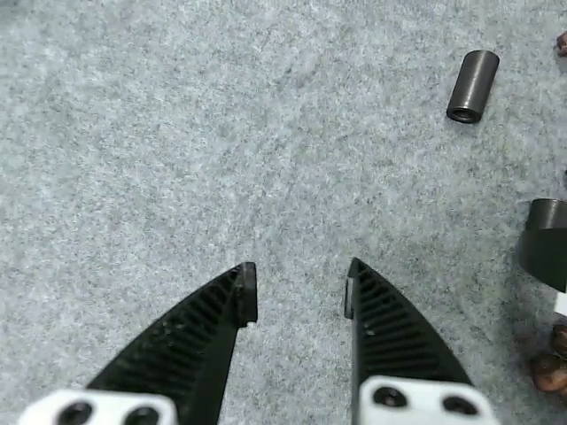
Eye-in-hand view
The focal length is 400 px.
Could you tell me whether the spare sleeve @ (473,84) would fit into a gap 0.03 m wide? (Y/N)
Y
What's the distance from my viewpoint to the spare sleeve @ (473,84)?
7.5 in
